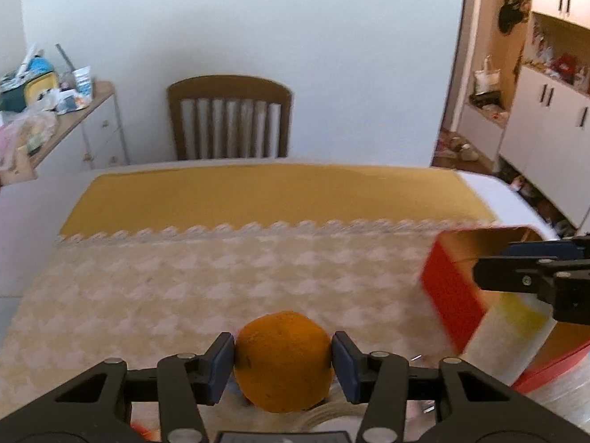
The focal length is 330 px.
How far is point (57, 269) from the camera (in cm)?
35.1
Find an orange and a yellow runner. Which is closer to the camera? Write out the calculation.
Orange: pixel (282, 351), depth ≈ 14.1 cm
Yellow runner: pixel (237, 195), depth ≈ 47.3 cm
Depths: 14.1 < 47.3
Closer: orange
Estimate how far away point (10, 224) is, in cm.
42.2
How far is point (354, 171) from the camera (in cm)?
53.6
